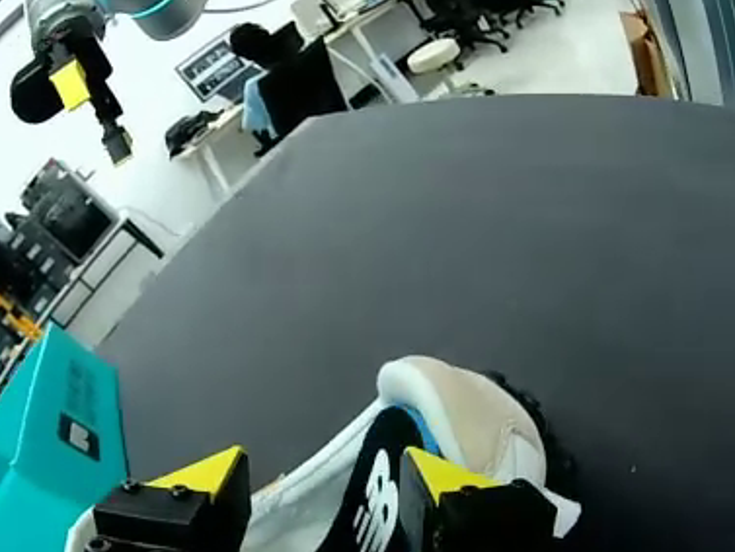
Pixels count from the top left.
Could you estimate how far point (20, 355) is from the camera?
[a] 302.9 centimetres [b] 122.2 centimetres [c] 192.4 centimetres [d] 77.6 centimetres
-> [c]
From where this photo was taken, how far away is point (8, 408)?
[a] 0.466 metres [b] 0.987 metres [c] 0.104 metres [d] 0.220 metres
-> [a]
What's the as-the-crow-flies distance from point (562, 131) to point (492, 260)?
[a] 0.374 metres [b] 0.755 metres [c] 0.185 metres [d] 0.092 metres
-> [c]
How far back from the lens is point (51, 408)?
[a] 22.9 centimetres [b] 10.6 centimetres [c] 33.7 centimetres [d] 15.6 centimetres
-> [c]
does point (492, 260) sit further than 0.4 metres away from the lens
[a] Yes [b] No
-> [b]
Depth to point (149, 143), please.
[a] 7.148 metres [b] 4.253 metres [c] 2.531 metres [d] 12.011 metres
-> [c]
